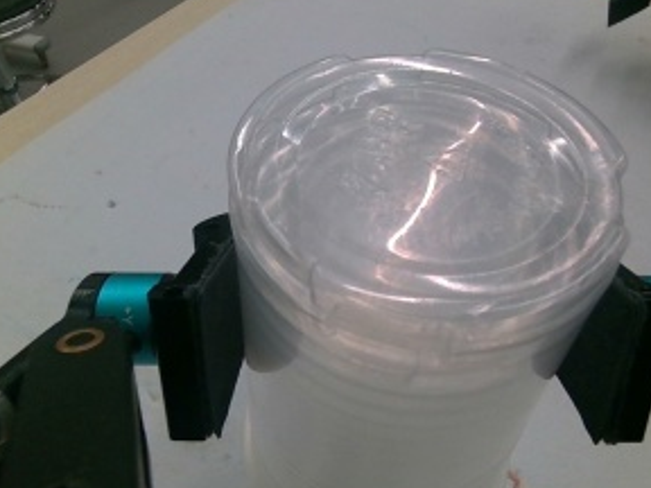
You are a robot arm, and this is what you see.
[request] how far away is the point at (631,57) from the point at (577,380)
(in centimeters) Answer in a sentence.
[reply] The point at (631,57) lies at a distance from the point at (577,380) of about 48.7 centimeters.
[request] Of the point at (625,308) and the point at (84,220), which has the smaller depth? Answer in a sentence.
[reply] Looking at the point at (625,308) and the point at (84,220), what sits nearer the lens is the point at (625,308).
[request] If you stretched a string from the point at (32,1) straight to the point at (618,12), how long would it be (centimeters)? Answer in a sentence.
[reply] The distance of the point at (32,1) from the point at (618,12) is about 104.4 centimeters.
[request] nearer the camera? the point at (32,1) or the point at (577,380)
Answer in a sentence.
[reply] Looking at the point at (32,1) and the point at (577,380), what sits nearer the lens is the point at (577,380).
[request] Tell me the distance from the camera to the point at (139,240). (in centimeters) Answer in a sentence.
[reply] The estimated depth of the point at (139,240) from the camera is 29.2 centimeters.
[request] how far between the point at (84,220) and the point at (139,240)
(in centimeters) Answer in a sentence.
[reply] From the point at (84,220) to the point at (139,240) it is 3.9 centimeters.
